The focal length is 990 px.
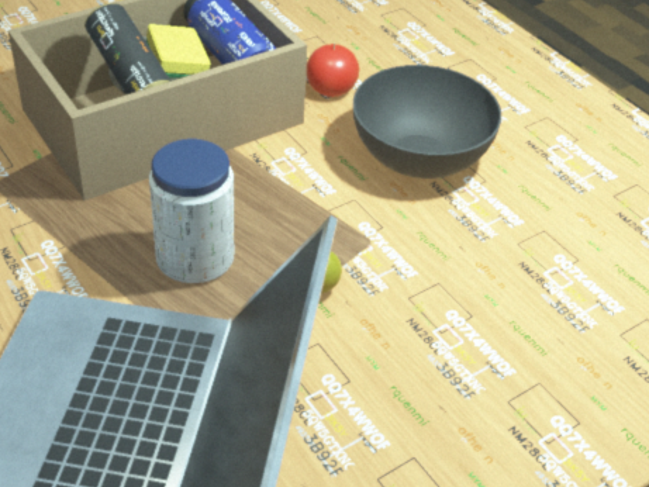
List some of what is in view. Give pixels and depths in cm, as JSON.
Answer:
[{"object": "jar", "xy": [223, 27], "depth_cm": 120.8}, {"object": "laptop", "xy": [121, 446], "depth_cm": 90.3}, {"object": "can", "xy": [124, 48], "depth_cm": 113.7}]

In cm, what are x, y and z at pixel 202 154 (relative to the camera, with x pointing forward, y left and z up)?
(100.4, 12.5, 9.1)

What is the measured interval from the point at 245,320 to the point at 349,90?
18.04 inches

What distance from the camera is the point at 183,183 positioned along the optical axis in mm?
971

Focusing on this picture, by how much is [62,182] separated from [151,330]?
0.27 meters

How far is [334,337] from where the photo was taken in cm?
102.3

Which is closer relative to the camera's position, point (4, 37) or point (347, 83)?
point (347, 83)

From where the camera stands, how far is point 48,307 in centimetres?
101.6

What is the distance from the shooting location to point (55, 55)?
122.7cm

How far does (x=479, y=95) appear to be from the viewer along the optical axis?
123.3cm

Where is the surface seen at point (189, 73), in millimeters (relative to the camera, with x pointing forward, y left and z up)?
(1185, 163, 204)

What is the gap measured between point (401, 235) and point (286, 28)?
30.1 cm

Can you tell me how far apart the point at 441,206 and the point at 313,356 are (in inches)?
10.88

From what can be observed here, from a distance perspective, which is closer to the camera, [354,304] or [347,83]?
[354,304]

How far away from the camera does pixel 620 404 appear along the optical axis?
98.0 centimetres

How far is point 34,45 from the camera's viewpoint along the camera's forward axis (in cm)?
120.2

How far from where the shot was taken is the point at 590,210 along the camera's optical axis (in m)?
1.18
